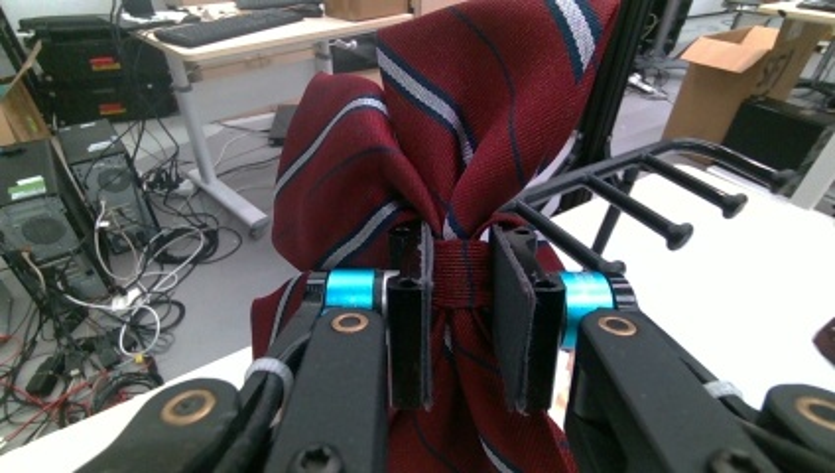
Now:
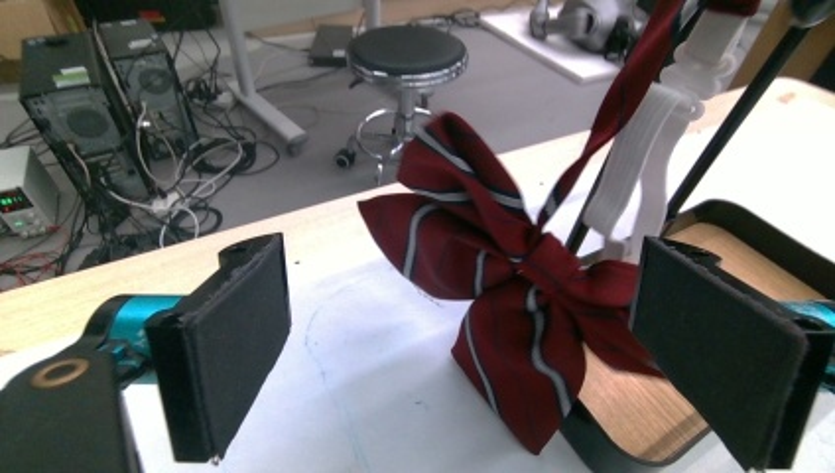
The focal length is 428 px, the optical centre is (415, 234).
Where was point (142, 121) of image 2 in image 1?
[101, 221]
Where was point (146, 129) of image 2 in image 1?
[105, 228]
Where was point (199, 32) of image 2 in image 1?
[159, 121]
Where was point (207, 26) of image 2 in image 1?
[169, 114]
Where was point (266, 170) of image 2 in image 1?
[229, 256]
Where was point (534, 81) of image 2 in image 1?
hidden
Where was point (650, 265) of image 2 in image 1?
on the gripper
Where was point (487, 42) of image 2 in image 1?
hidden
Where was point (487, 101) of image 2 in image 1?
hidden
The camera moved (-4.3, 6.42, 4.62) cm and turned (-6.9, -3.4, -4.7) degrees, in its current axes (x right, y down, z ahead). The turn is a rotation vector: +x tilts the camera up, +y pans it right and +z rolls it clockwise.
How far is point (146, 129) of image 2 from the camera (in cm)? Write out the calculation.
In image 1: (105, 228)
Lens distortion: small
Without the rotation = (105, 228) rotated by (6.9, 3.4, 4.7) degrees = (142, 154)
Disparity in y = 154 − 129 = 25 px
Pixels from centre = 154 − 234 = -80 px
Depth = (focal length × move down − pixels from centre × move ahead) ÷ disparity = (428 × 6.42 − (-80) × 4.62) ÷ 25 = (2747.76 − (-369.6)) ÷ 25 = 3117.36 ÷ 25 = 124.7 cm
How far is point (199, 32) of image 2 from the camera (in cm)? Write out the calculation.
In image 1: (159, 121)
Lens distortion: small
Without the rotation = (159, 121) rotated by (6.9, 3.4, 4.7) degrees = (195, 48)
Disparity in y = 48 − 32 = 16 px
Pixels from centre = 48 − 234 = -186 px
Depth = (focal length × move down − pixels from centre × move ahead) ÷ disparity = (428 × 6.42 − (-186) × 4.62) ÷ 16 = (2747.76 − (-859.32)) ÷ 16 = 3607.08 ÷ 16 = 225.4 cm
